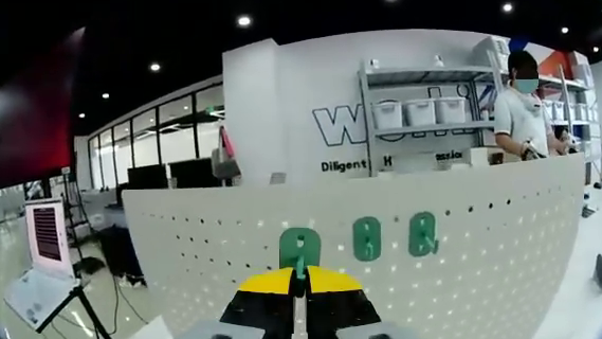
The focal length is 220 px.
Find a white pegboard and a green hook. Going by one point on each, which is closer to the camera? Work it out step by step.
White pegboard: pixel (223, 239), depth ≈ 23.1 cm
Green hook: pixel (299, 249), depth ≈ 12.6 cm
Comparison: 12.6 < 23.1
Closer: green hook
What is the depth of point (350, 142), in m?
2.529
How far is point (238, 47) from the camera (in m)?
2.588
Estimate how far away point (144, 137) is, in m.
4.016
